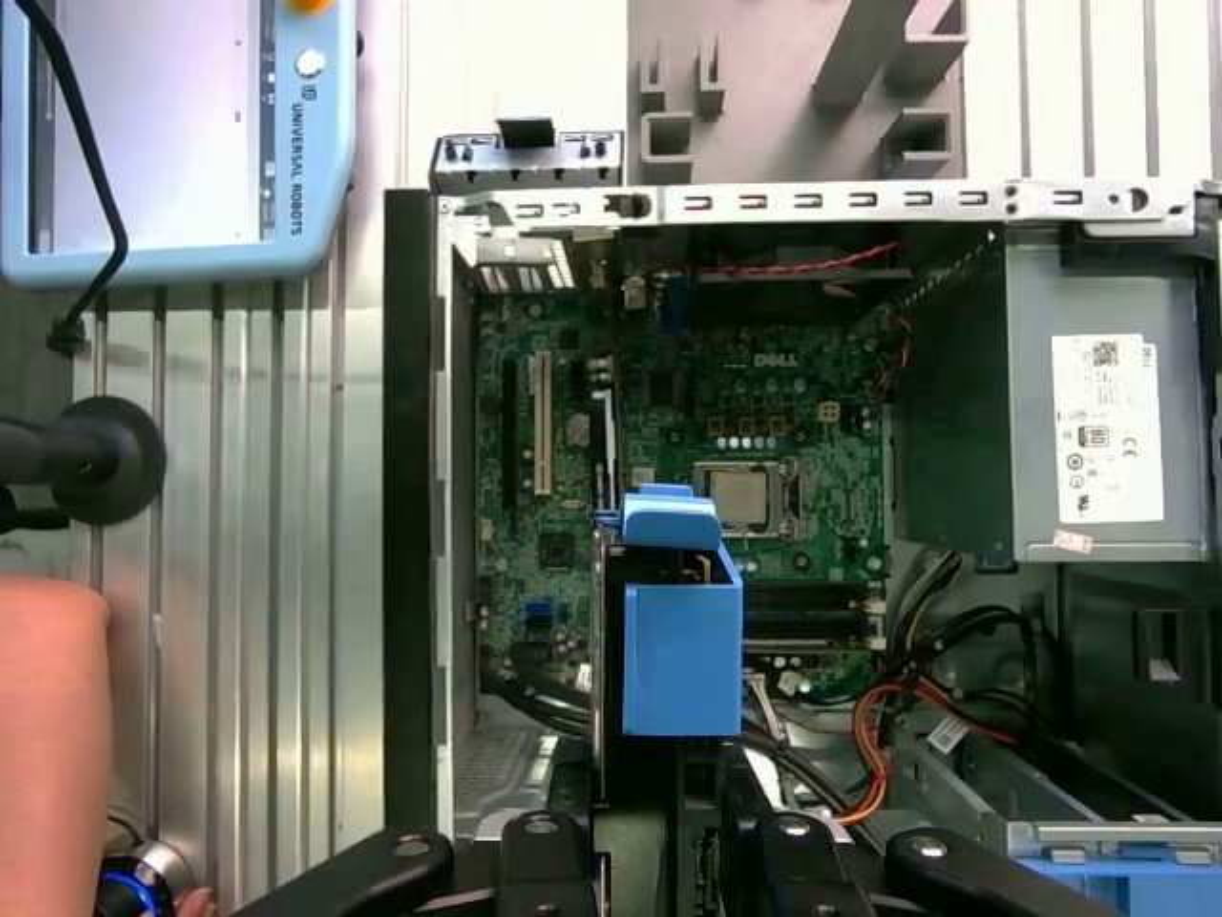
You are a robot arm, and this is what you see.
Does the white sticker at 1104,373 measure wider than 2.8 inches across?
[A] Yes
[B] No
B

